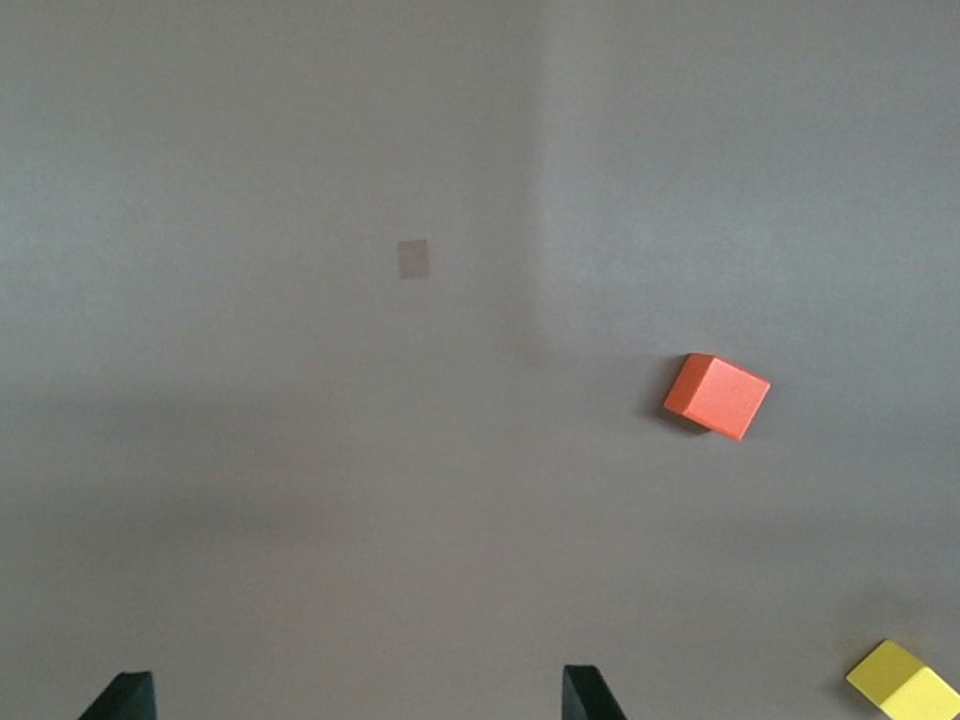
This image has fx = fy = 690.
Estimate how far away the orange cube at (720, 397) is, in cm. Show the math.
Real size ≈ 6.4 cm
Edge pixels: (677, 376), (755, 415)
Size in pixels = sqrt((755 - 677)^2 + (415 - 376)^2) = 87 px
Distance from the camera = focal length * real size / size in pixels = 690 * 6.4 / 87 = 50.8 cm
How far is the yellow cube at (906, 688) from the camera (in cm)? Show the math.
Real size ≈ 4.9 cm
Edge pixels: (885, 713), (926, 667)
Size in pixels = sqrt((926 - 885)^2 + (713 - 667)^2) = 62 px
Distance from the camera = focal length * real size / size in pixels = 690 * 4.9 / 62 = 54.5 cm
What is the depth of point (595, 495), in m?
0.574
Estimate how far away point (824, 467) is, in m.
0.564
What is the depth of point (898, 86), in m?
0.520
